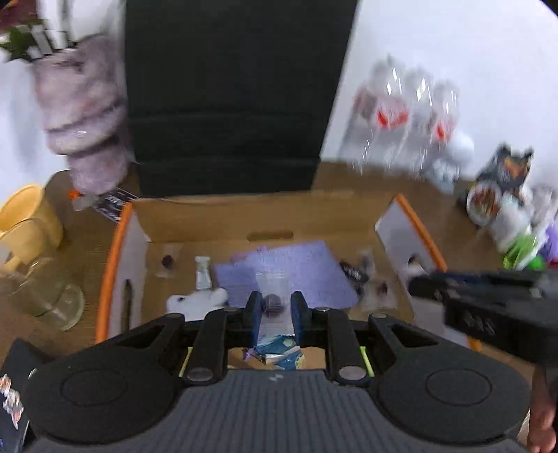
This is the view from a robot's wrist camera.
From the viewpoint of this photo, the white plush toy at (195, 301) is 213 mm away.
In this image, the depth of the purple cloth at (296, 272) is roughly 284 mm.
The camera sees the surface at (318, 126) at a depth of 304 mm.
Between the surface at (374, 212) and the surface at (111, 265), the lens is nearest to the surface at (111, 265).
The surface at (177, 107) sits 261 mm from the camera.
Looking through the camera, the surface at (384, 64) is about 326 mm away.
The surface at (355, 145) appears at a camera distance of 440 mm.
